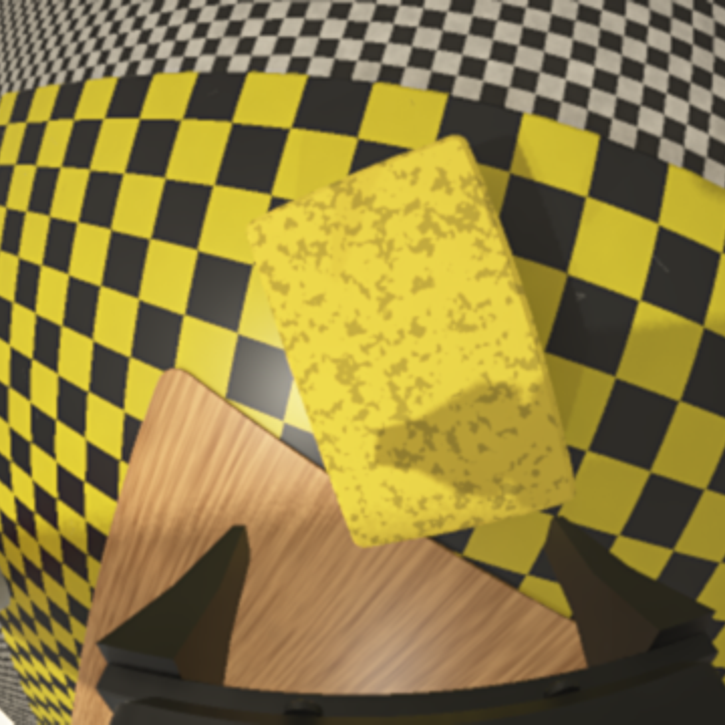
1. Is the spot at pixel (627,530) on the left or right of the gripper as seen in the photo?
right
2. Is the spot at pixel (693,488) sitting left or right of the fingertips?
right
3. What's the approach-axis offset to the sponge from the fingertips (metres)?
0.041 metres
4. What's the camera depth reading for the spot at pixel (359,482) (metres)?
0.136 metres
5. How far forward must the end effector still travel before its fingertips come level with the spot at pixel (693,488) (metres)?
0.038 metres
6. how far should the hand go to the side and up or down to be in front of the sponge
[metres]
0.005 metres to the right; 0.035 metres up
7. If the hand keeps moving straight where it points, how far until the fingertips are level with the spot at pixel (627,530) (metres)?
0.042 metres
